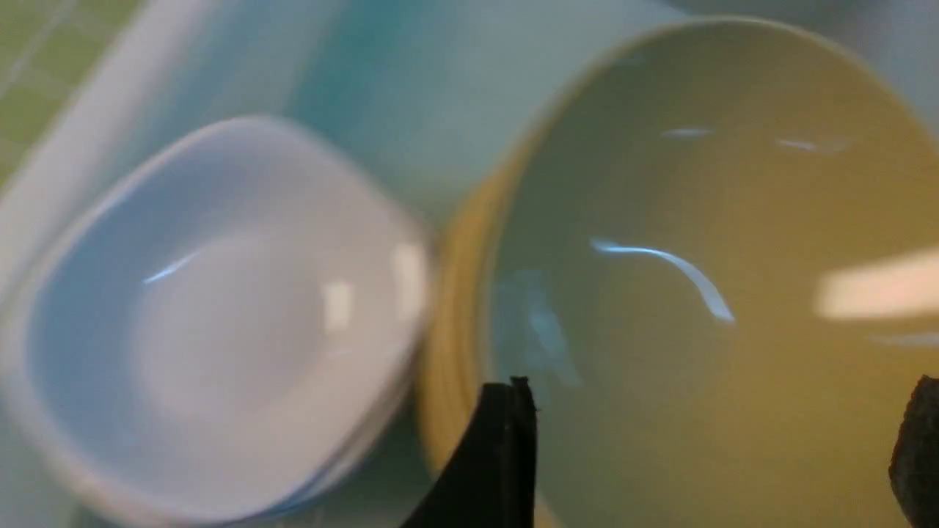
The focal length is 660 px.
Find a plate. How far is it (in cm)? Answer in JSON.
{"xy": [220, 330], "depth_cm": 26.1}
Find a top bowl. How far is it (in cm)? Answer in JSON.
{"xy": [697, 256], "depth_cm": 32.0}
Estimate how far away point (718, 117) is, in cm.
28.2
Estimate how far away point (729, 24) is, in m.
0.242
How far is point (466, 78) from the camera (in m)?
0.428
